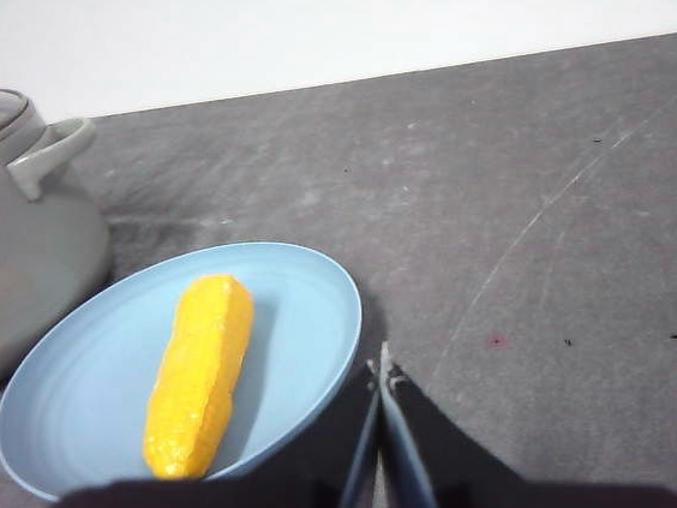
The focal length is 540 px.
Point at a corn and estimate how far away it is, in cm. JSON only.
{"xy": [192, 398], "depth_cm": 25.0}
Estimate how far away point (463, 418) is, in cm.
25.6
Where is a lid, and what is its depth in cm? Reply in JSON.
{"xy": [7, 103], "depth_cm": 36.3}
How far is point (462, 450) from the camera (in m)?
0.088
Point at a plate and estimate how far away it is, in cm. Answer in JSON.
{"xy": [72, 410], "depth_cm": 30.0}
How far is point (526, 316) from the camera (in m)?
0.303
